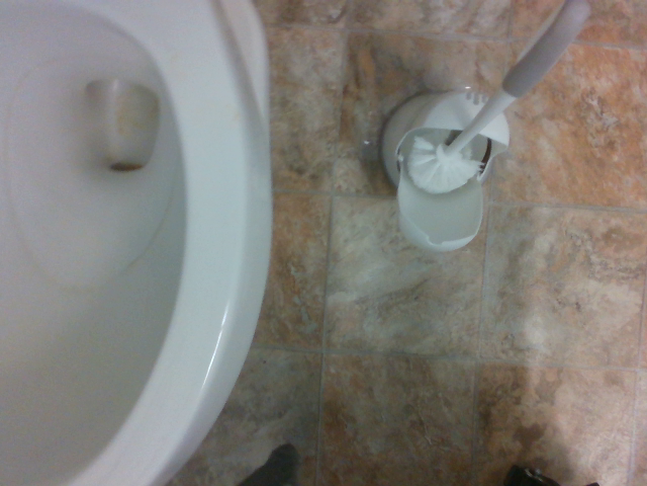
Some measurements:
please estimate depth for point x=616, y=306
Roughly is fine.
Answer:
73 cm
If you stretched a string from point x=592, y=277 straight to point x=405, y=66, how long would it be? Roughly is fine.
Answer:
33 cm
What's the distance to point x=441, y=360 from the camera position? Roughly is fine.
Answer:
74 cm
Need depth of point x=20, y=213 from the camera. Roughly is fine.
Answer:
59 cm
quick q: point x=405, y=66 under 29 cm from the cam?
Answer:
no
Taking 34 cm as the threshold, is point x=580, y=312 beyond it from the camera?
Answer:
yes
